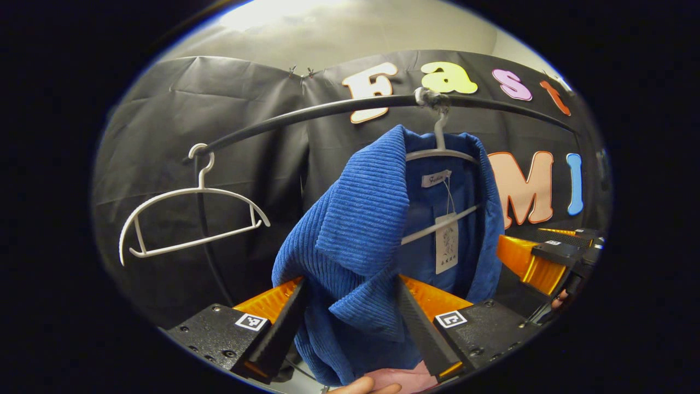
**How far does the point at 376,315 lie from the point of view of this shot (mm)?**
approximately 106 millimeters

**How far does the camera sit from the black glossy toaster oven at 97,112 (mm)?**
not in this picture

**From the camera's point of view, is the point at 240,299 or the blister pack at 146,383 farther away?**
not visible

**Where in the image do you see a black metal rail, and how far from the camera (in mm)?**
306,112, 180 millimeters

